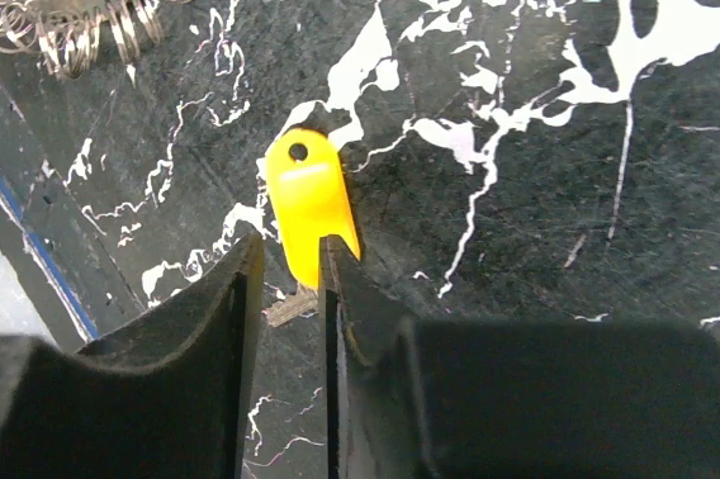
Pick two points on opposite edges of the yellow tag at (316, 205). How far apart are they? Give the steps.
Real size ≈ 2.2 cm
Edges: (276, 215), (348, 198)
Apparent size = √((348 − 276)² + (215 − 198)²) = 74 px
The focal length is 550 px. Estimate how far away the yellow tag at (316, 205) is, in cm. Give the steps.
Distance = focal length × real size / apparent size = 550 × 2.2 / 74 = 16.4 cm
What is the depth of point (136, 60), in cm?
20.7
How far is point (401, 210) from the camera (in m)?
0.156
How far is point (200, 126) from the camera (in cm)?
19.6
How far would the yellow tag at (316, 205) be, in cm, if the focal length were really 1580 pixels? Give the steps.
Distance = focal length × real size / apparent size = 1580 × 2.2 / 74 = 47.0 cm
